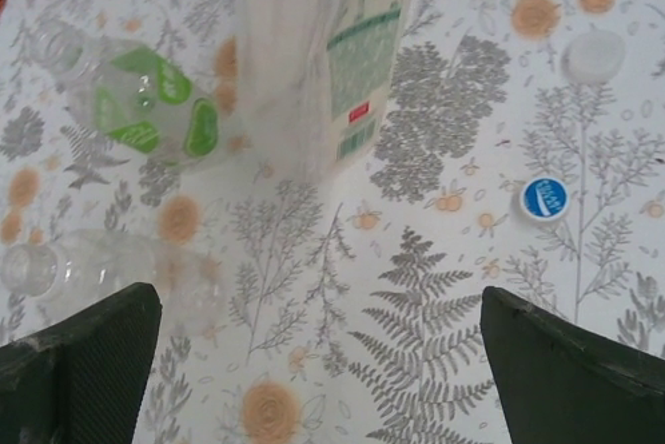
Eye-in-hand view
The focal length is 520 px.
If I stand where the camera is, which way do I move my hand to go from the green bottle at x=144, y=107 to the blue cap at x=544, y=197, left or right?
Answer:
right
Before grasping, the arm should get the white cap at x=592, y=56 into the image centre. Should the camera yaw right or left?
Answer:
right
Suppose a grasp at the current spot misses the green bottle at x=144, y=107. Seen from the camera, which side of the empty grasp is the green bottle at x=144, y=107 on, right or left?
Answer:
left
